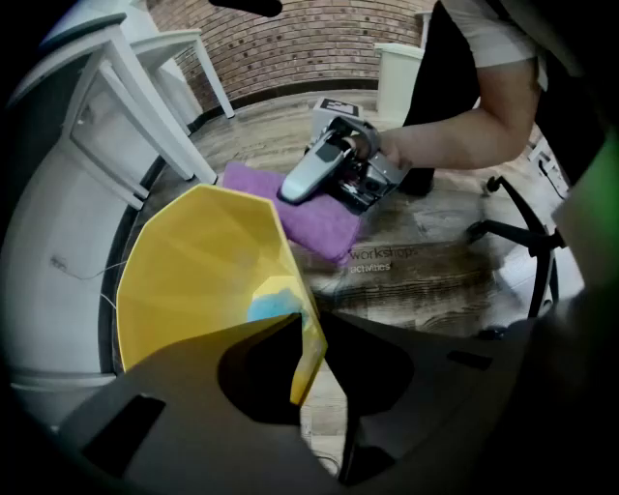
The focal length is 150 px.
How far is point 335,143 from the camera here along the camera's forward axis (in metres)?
0.15

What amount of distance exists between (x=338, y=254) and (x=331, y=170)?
0.08 metres

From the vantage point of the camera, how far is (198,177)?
0.49m

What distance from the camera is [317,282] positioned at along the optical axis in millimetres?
354

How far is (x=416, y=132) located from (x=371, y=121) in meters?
0.66

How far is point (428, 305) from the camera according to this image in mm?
288

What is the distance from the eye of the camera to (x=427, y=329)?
0.882 feet

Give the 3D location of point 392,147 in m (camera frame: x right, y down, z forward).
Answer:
(0.123, -0.146, 0.177)

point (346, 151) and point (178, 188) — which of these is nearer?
point (346, 151)

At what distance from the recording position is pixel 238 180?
12.5cm

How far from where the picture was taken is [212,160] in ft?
2.10

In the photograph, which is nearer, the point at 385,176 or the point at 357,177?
the point at 385,176

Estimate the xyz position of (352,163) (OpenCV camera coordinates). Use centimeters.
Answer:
(5.6, -10.6, 17.2)

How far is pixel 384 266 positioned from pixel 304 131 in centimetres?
70.1

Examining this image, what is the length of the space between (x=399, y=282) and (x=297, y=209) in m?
0.33

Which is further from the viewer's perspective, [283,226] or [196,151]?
[196,151]

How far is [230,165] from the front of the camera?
0.13 m
